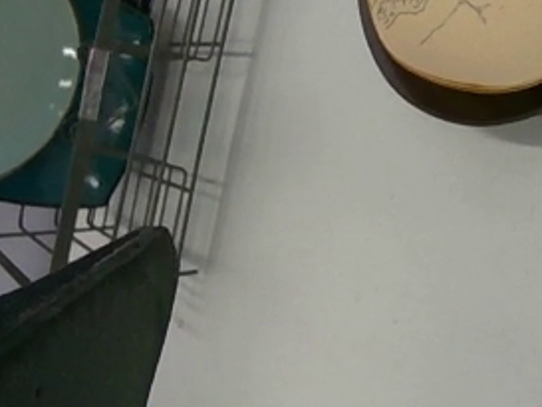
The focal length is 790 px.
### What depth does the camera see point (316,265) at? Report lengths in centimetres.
47.2 centimetres.

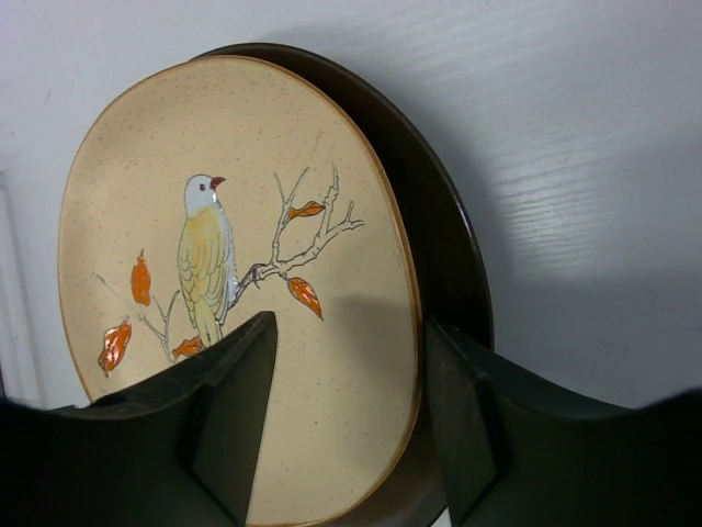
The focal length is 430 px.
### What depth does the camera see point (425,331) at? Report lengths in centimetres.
13.7 centimetres.

